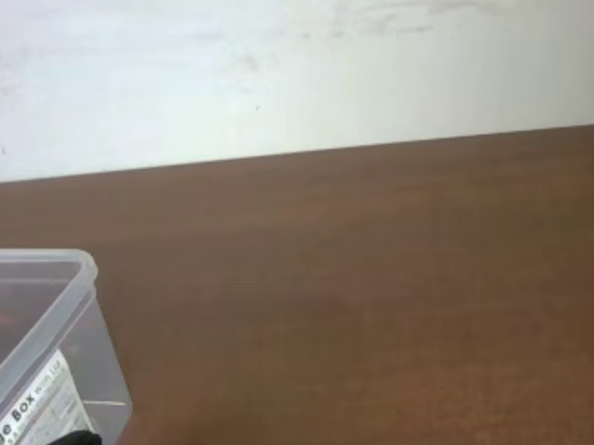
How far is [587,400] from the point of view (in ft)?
0.955

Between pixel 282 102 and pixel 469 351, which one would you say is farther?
pixel 282 102

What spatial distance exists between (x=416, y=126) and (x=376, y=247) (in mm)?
207

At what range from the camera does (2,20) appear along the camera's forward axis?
1.940ft

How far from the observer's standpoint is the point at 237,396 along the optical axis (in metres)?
0.342

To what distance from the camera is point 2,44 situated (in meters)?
0.603

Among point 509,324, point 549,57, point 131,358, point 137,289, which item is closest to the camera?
point 509,324

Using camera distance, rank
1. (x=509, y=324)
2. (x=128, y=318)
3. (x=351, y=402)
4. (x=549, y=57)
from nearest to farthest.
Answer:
(x=351, y=402), (x=509, y=324), (x=128, y=318), (x=549, y=57)

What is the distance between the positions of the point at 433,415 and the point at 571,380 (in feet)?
0.265

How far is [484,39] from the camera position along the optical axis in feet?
1.834

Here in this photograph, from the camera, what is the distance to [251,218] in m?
0.524

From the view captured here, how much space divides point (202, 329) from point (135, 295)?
0.074m

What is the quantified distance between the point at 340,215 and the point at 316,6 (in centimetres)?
20.3

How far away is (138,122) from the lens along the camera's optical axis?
631 mm

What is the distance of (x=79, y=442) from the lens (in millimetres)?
93

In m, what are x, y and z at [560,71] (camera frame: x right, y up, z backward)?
(0.265, 0.153, -0.567)

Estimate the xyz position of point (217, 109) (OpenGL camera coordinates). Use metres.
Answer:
(-0.078, 0.113, -0.619)

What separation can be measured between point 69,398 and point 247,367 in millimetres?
107

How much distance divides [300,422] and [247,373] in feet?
0.175

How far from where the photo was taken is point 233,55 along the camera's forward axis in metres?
0.589

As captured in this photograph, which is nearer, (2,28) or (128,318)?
(128,318)

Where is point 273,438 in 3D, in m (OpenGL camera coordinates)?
(-0.012, -0.114, -0.311)

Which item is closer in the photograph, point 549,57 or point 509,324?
point 509,324
